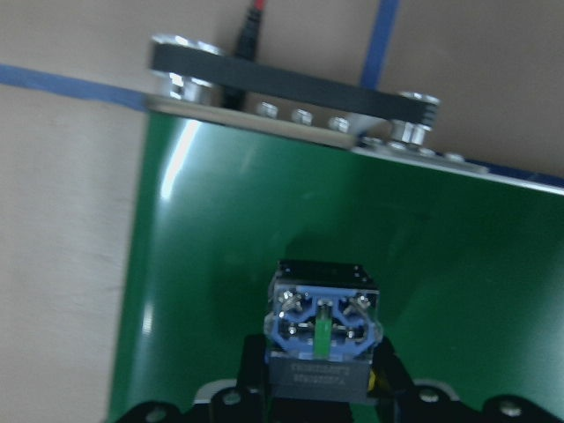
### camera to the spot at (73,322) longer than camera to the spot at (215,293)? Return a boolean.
True

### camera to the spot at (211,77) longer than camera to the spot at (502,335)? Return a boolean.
False

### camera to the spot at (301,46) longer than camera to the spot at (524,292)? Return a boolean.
True

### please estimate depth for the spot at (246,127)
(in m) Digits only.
0.15

